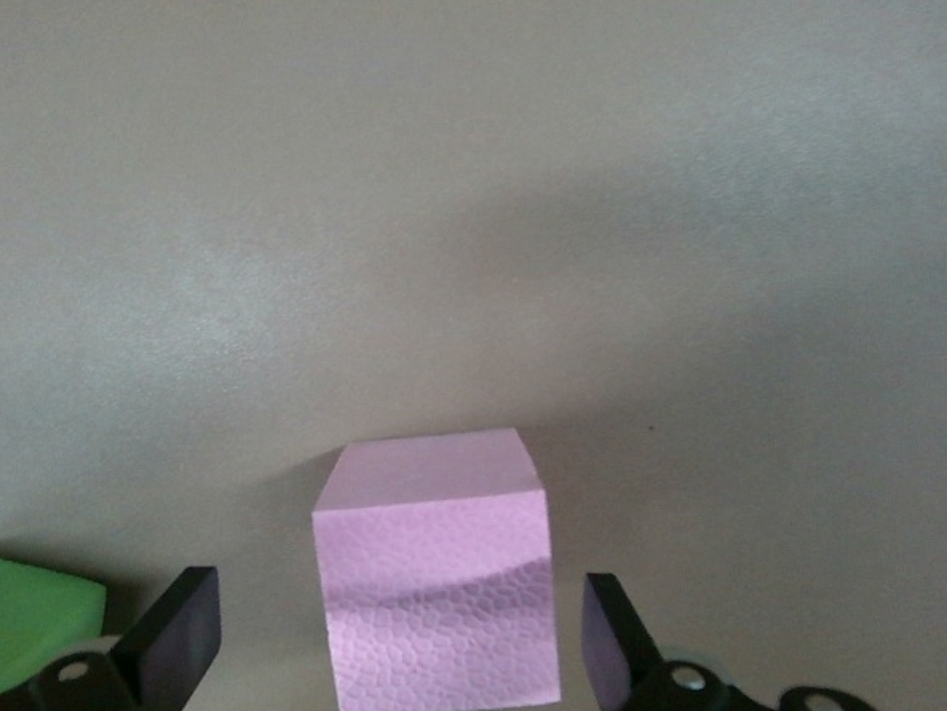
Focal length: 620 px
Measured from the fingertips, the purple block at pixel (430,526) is 2.6 cm away.
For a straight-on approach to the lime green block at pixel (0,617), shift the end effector 13.0 cm left and 2.0 cm down.
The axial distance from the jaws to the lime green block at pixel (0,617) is 3.0 cm.
